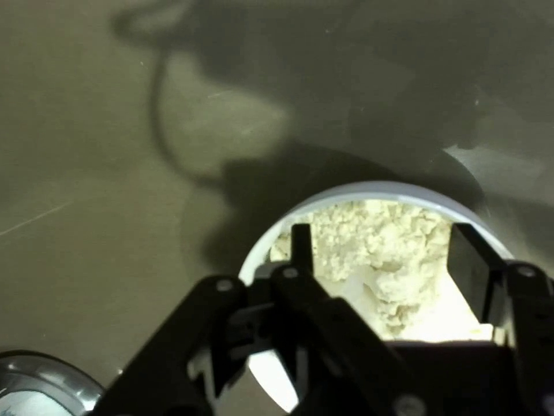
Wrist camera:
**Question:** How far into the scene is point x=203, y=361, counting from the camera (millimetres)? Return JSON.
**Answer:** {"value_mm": 94}

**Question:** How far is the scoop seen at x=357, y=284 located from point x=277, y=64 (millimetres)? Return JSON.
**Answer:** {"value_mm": 138}

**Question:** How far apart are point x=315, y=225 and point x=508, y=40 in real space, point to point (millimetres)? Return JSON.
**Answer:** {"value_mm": 142}

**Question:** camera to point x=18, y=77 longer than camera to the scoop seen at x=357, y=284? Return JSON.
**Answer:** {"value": true}

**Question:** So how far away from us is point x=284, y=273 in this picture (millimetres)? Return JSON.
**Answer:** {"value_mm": 124}

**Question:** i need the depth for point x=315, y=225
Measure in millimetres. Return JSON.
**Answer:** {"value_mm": 223}

